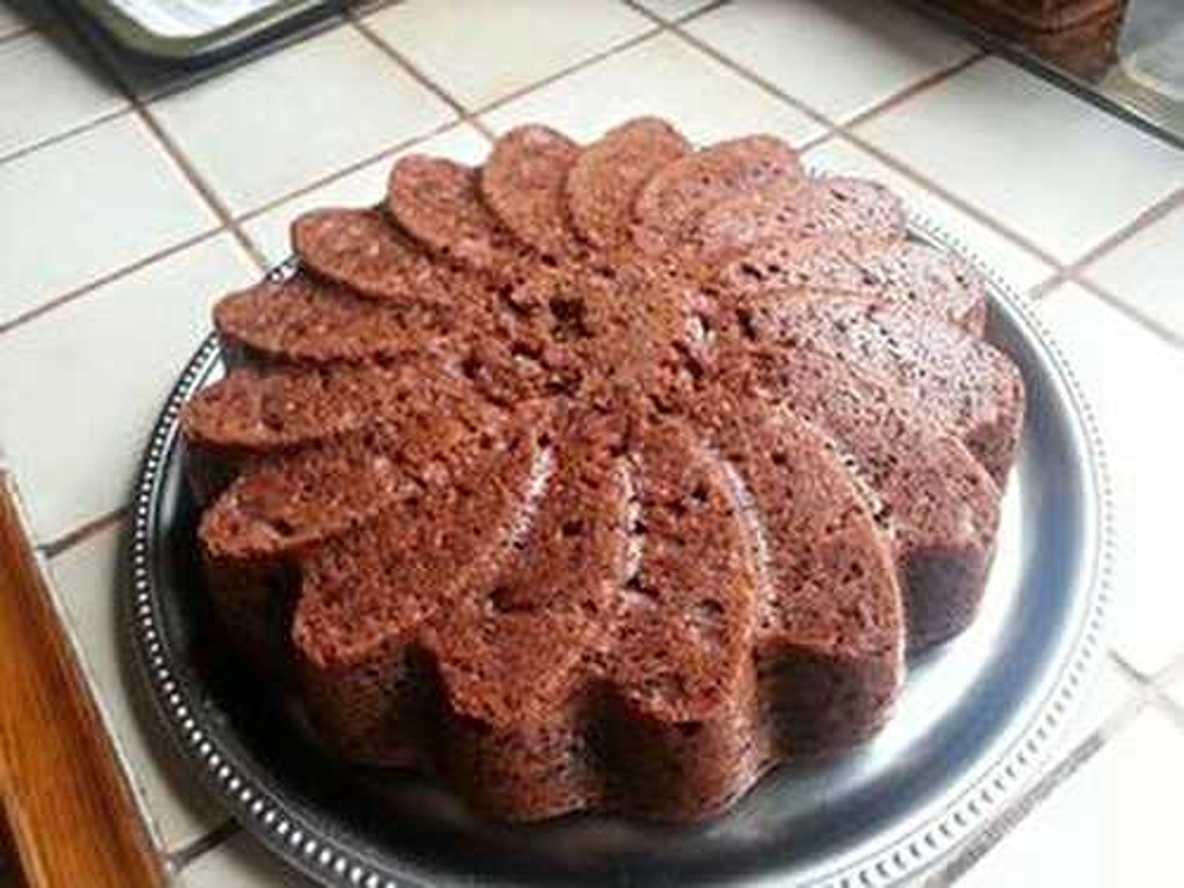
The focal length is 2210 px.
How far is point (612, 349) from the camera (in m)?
0.675
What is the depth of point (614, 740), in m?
0.633
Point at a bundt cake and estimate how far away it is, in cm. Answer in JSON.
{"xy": [602, 467], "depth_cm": 65.2}
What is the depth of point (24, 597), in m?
0.714
